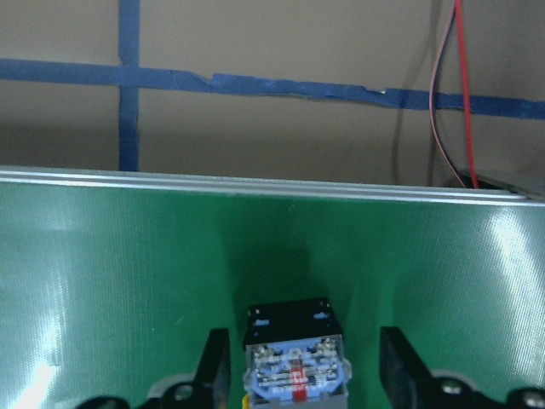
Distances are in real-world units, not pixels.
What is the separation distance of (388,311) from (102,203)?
120mm

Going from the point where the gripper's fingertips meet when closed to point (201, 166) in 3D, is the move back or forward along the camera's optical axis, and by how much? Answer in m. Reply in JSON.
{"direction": "forward", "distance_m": 0.052}

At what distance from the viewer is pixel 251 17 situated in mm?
196

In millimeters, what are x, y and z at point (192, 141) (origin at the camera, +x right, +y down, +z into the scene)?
(-43, -33, 209)

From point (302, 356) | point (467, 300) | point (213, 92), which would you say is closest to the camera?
point (302, 356)

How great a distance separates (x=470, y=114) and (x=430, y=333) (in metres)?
0.120

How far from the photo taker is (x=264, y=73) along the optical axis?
20.2cm

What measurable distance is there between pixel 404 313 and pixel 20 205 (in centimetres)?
15.4

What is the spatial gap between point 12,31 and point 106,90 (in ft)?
0.167

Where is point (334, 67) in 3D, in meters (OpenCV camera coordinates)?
(0.031, -0.070, 0.204)

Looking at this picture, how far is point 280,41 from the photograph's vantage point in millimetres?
199

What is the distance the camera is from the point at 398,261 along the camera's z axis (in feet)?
0.516

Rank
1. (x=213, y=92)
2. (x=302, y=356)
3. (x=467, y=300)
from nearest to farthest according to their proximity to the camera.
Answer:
(x=302, y=356)
(x=467, y=300)
(x=213, y=92)

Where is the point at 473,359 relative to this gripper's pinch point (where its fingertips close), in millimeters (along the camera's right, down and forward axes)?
(74, 9, 10)

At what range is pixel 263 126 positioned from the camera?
20.9 cm

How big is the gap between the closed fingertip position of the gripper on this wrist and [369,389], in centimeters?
3.8

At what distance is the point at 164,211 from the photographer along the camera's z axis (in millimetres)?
147

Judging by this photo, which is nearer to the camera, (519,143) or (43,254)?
(43,254)

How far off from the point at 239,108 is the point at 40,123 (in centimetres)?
10.2

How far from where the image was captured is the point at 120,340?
0.518ft

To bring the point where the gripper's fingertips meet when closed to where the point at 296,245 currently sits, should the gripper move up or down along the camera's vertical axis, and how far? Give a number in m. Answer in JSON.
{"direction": "up", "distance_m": 0.042}

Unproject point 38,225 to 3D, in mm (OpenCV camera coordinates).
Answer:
(-87, 8, 145)

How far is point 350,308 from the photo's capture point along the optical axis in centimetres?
16.1

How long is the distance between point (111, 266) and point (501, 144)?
207 mm

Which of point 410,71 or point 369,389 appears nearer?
point 369,389

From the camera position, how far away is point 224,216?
0.149m

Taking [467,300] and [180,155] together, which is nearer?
[467,300]
